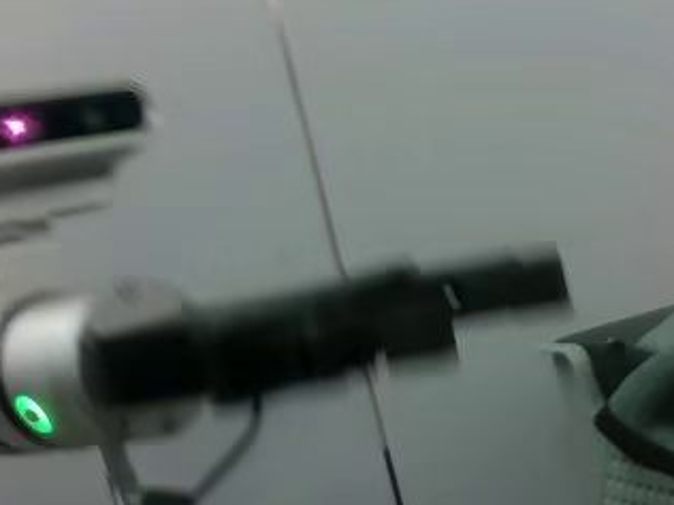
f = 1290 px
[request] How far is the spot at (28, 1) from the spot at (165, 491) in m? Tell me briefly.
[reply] About 0.268 meters apart.
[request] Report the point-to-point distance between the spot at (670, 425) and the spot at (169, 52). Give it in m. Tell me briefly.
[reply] Roughly 0.359 meters in a straight line.
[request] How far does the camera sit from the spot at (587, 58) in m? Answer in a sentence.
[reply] It's 0.739 meters away.
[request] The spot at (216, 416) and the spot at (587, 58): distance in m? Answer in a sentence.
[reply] That's roughly 0.291 meters.
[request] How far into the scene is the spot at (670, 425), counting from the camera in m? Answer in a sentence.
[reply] I'd say 0.486 meters.
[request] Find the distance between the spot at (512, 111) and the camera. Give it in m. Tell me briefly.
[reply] Estimated at 0.734 meters.
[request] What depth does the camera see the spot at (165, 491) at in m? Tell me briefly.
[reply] Depth: 0.713 meters.
